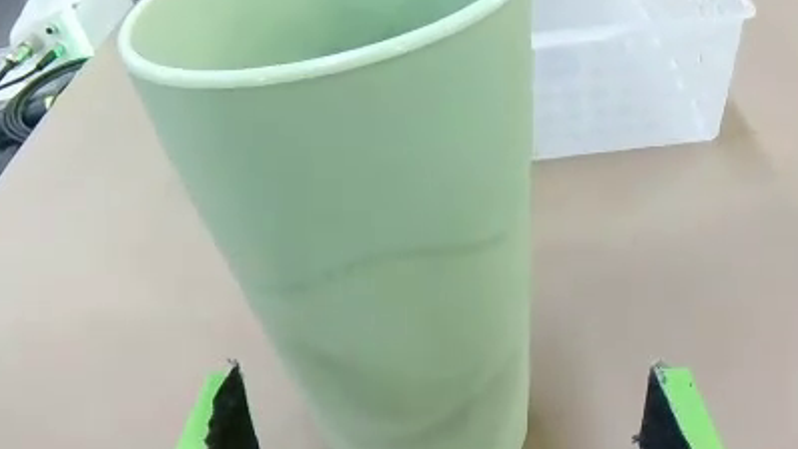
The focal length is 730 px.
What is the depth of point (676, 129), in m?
0.339
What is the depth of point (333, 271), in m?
0.139
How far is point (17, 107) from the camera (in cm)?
75.0
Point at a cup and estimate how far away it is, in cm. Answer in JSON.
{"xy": [381, 209], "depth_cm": 13.0}
